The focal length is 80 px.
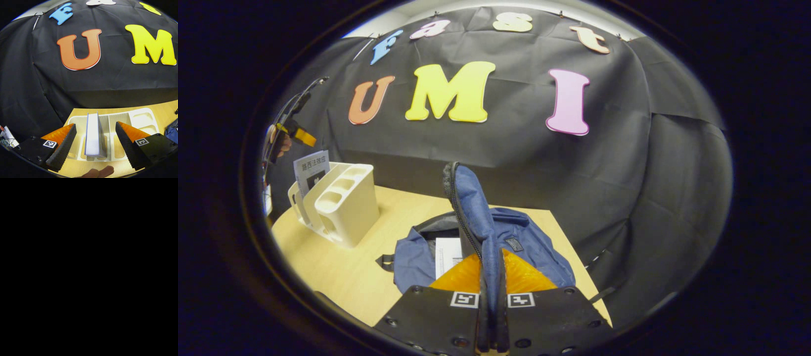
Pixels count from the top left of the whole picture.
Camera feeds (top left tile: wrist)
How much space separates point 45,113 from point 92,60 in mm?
646

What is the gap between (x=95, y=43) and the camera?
1.225ft

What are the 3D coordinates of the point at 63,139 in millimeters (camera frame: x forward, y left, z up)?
(78, 35, -75)

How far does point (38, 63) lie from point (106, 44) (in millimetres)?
522

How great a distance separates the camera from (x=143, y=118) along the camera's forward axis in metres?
0.222

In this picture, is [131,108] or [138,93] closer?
[138,93]

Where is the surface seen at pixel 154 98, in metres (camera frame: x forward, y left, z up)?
(0.414, -0.472, -0.075)

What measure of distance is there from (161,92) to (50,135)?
0.629 meters

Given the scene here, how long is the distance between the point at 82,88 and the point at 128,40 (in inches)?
17.61

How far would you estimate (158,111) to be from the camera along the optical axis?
0.369 metres

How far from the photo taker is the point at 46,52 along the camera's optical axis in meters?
0.453

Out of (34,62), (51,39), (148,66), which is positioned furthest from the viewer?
(34,62)

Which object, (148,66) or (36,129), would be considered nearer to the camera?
(148,66)

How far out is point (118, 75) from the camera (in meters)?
0.426

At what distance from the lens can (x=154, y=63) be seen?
321mm

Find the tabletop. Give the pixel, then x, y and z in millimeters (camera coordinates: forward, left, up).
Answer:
(159,111), at (361, -496, -181)

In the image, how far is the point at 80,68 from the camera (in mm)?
462

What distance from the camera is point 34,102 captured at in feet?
1.771
